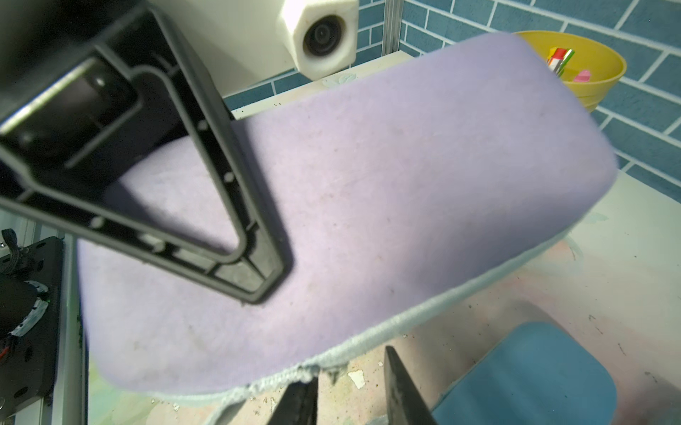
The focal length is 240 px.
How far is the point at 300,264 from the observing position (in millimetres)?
72

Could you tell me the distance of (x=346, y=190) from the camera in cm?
8.0

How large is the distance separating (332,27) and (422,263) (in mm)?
106

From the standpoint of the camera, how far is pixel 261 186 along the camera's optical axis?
0.08 m

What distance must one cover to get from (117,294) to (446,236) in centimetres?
10.3

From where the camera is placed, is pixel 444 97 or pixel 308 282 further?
pixel 444 97

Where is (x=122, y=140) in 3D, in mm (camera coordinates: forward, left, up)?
(73, 68, 23)

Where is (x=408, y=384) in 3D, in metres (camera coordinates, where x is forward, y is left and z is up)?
(0.076, -0.021, -0.048)

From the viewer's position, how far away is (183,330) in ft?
0.23

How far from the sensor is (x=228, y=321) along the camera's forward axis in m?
0.07

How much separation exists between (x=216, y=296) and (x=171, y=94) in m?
0.06

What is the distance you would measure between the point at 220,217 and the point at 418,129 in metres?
0.07

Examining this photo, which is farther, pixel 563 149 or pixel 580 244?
pixel 580 244

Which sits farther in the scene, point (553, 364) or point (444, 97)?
point (553, 364)

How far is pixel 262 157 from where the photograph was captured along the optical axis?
82mm

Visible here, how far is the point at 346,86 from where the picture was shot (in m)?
0.09

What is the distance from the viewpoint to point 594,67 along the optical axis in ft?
0.85

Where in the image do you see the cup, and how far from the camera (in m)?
[582, 69], 0.268 m

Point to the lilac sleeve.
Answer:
(405,202)
